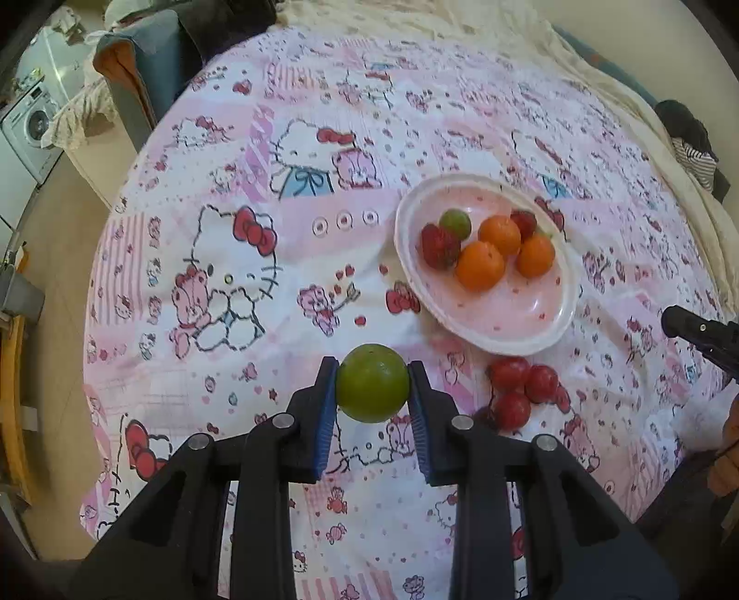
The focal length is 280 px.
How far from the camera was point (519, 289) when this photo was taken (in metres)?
0.257

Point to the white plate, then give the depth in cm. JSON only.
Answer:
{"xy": [499, 339], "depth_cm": 21.5}

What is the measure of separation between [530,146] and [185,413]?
513 millimetres

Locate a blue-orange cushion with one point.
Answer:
(134, 69)

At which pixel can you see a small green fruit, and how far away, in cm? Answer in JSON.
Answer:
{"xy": [455, 223], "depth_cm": 24.8}

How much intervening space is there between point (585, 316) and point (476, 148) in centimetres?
24.9

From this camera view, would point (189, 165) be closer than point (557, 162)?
Yes

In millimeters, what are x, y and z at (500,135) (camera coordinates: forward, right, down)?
(343, 193, -239)

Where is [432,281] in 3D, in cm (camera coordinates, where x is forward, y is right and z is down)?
(24.1, 5.2, -1.3)

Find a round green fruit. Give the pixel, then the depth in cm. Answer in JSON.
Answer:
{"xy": [372, 389], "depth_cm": 10.0}

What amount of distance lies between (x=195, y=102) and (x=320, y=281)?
0.930 feet

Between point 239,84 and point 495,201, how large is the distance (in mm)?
364

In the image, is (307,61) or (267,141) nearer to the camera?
(267,141)

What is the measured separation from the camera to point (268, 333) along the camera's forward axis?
0.634 feet

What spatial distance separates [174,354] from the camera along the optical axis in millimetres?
169

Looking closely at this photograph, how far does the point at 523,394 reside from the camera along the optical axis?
0.198 m

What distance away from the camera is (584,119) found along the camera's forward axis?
452mm

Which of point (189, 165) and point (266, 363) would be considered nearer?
point (266, 363)

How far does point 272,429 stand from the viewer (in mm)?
73

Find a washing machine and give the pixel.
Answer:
(28, 125)

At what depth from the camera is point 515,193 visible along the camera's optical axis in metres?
0.281

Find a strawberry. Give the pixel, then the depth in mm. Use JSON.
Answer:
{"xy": [439, 246], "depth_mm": 232}

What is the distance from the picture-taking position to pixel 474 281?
0.750 ft
